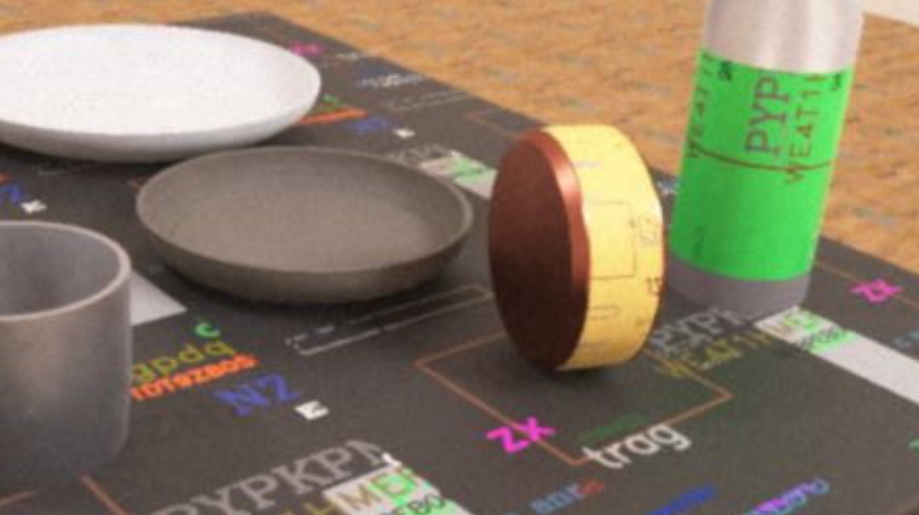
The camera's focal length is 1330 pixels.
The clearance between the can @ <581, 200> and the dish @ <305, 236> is 1.9 centimeters.
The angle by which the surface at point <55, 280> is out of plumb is 1 deg.
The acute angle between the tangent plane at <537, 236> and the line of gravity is 0 deg.
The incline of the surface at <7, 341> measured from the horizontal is 90 deg.
